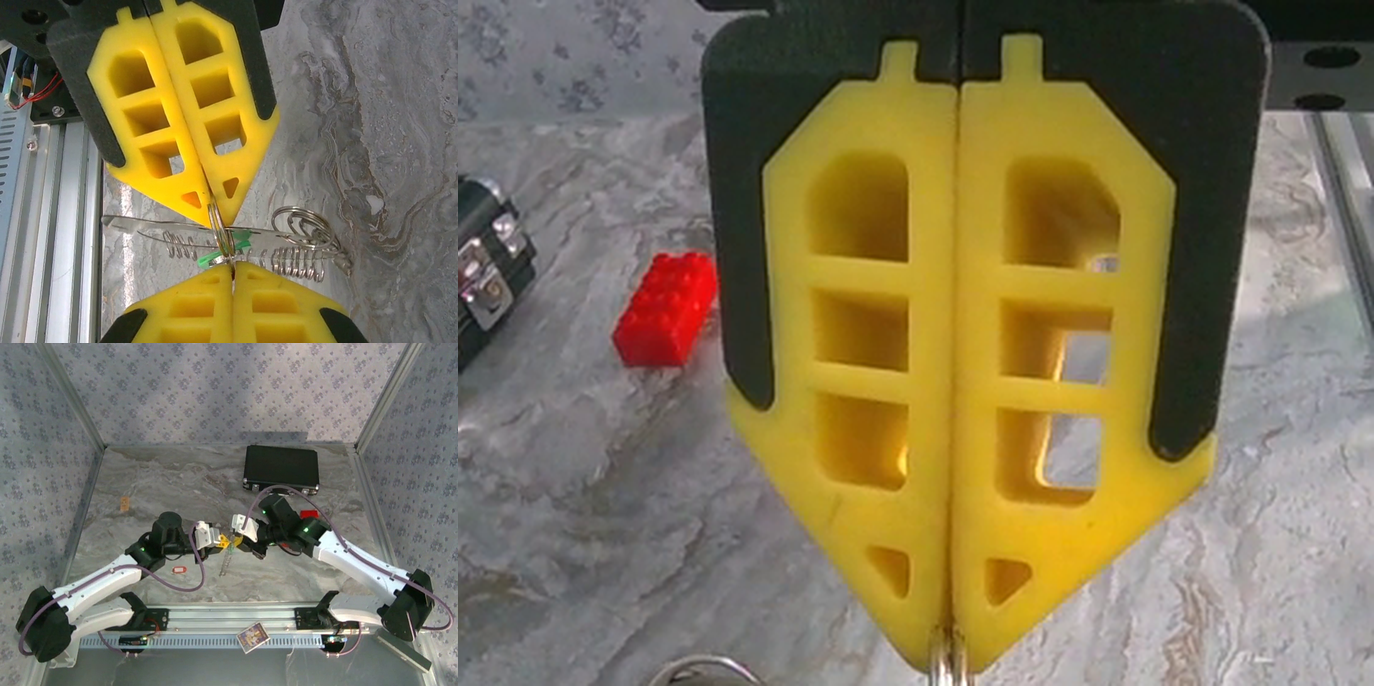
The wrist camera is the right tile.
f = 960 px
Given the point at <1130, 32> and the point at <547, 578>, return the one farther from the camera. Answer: the point at <547, 578>
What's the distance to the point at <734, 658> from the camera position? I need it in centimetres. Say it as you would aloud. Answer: thirty-three centimetres
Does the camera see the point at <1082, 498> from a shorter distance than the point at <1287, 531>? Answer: yes
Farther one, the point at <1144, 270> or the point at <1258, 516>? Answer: the point at <1258, 516>
